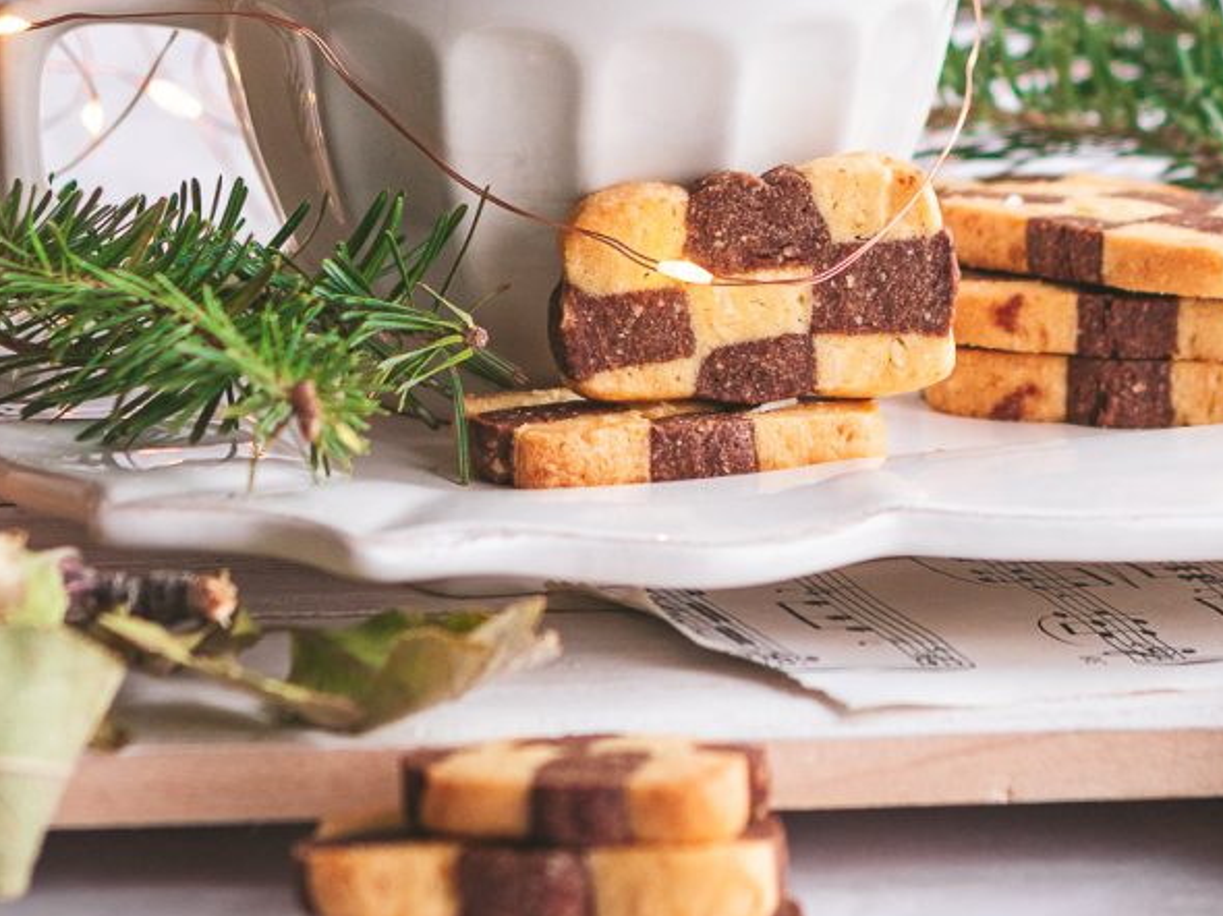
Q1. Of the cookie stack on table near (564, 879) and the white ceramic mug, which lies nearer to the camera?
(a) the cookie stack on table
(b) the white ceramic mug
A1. a

